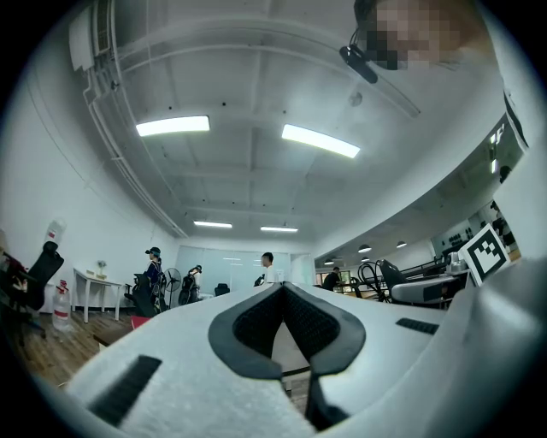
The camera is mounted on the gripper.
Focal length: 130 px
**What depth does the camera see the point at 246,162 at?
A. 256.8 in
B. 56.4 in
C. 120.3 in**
C

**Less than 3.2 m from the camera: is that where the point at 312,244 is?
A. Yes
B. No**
B

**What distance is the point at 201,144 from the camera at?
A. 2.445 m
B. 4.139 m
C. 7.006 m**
A

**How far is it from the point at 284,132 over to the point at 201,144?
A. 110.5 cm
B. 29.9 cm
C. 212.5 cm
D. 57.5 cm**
C

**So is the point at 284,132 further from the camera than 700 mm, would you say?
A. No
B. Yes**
B

